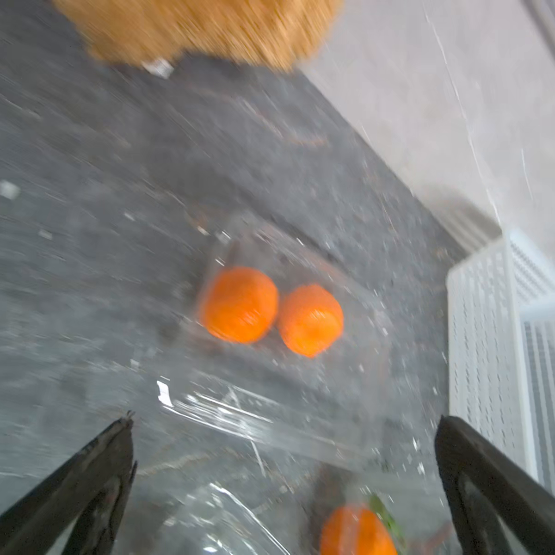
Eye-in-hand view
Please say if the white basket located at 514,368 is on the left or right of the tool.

For the white basket located at 514,368, it's right.

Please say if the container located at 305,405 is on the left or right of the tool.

For the container located at 305,405, it's right.

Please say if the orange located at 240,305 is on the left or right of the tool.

For the orange located at 240,305, it's left.

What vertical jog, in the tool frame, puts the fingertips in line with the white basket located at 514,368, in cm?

Go 16.2 cm down.

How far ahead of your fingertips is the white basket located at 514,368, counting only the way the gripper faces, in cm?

Around 19.5 cm to go.

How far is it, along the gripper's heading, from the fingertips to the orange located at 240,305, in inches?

The orange located at 240,305 is 4.8 in ahead.

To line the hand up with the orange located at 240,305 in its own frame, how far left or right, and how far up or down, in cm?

The in-plane displacement from the gripper axis to the orange located at 240,305 amounts to 3.3 cm left and 3.4 cm down.

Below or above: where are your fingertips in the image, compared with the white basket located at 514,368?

The fingertips appear below the white basket located at 514,368 in the image.

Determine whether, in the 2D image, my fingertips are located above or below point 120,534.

In the 2D image, the fingertips are above point 120,534.

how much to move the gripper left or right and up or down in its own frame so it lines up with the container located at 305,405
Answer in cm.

The gripper should go 1.7 cm right and 15.0 cm down.

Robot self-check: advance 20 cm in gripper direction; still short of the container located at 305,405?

No

